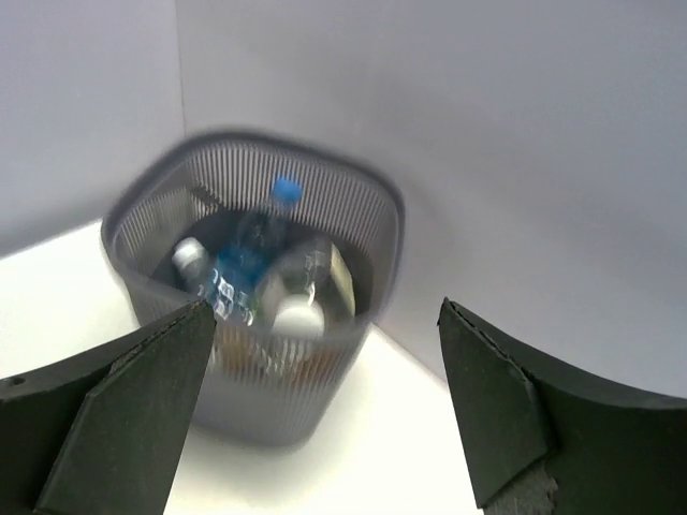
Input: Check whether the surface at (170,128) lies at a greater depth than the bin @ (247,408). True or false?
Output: True.
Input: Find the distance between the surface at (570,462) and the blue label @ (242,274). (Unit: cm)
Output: Roughly 46.8 cm.
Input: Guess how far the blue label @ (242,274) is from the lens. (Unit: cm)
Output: Roughly 50.5 cm.
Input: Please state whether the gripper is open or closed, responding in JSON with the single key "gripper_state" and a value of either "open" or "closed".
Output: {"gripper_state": "open"}
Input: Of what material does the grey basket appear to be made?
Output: Grey plastic
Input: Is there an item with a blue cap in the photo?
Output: Yes, there is an item with a blue cap.
